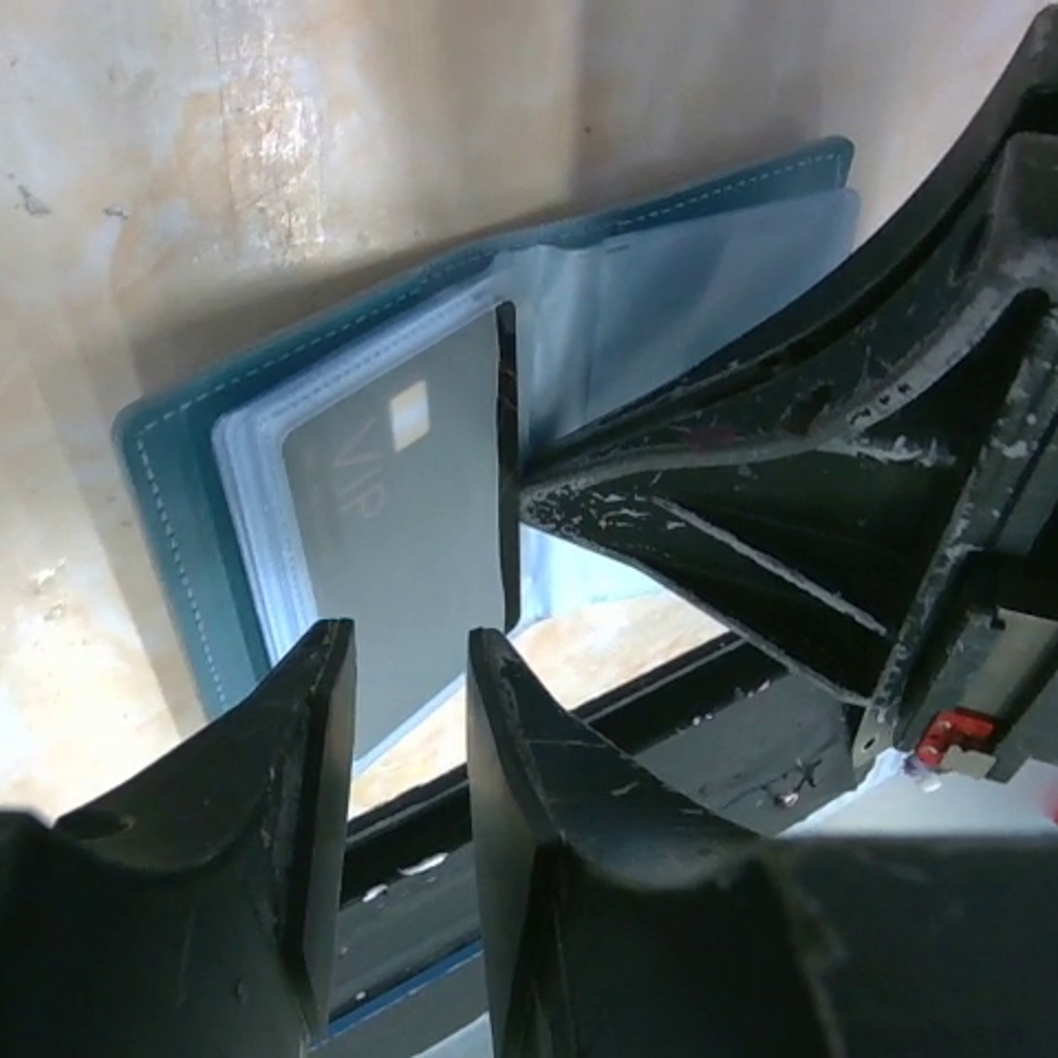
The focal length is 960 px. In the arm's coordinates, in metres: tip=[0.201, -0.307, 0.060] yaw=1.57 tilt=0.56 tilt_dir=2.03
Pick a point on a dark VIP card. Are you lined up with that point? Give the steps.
Dark VIP card: at (397, 461)
Spot straight below the gripper: (322, 552)
Offset right in the image ~ 0.016 m
Offset up in the image ~ 0.012 m
Image right, in the arm's axes = (cos(yaw), sin(yaw)) = (cos(1.57), sin(1.57)) = (0.001, 1.000)
Image up, in the arm's axes = (-sin(yaw), cos(yaw)) = (-1.000, 0.001)
Move = offset right * image right + offset up * image up = 0.016 * (0.001, 1.000) + 0.012 * (-1.000, 0.001) = (-0.012, 0.016) m
Goal = tip + move = (0.201, -0.307) + (-0.012, 0.016) = (0.189, -0.291) m
Length of the move = sqrt((-0.012)**2 + 0.016**2) = 0.02000 m
Lined up (within 0.02 m)? 0.02000 >= 0.02, so no
